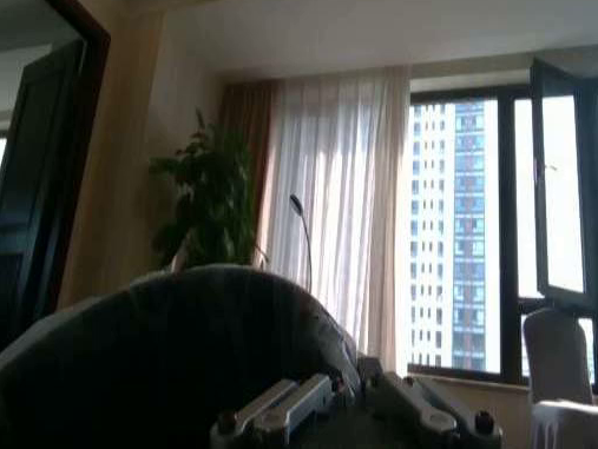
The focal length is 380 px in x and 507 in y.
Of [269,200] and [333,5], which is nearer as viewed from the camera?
[333,5]

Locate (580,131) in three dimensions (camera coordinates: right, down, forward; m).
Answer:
(2.191, -0.544, 2.853)

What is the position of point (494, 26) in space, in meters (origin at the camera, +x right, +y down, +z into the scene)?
(1.381, -1.047, 2.650)

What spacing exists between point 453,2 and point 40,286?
301.3 centimetres

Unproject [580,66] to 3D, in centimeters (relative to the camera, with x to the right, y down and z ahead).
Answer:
(216.3, -91.0, 282.9)

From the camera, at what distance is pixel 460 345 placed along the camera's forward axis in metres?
2.772

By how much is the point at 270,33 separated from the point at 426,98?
139.9 cm

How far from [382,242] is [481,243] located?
77.1cm

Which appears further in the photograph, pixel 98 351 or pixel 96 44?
pixel 96 44

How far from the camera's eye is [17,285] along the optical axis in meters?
2.544

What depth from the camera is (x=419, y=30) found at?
2.772 meters

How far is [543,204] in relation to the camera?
8.474 ft

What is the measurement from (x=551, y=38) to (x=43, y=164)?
11.925 feet

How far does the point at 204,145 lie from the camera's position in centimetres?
281.1

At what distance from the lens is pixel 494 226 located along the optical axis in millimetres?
2895

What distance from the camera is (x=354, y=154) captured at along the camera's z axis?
3.236 m

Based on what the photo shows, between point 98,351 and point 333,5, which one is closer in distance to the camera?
point 98,351

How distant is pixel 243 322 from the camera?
237 mm

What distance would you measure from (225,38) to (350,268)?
1686 millimetres

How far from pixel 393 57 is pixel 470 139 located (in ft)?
2.686

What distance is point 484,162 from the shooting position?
3041mm

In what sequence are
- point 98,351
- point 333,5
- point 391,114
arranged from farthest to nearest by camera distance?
1. point 391,114
2. point 333,5
3. point 98,351

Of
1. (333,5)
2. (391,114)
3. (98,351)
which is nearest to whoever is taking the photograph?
(98,351)
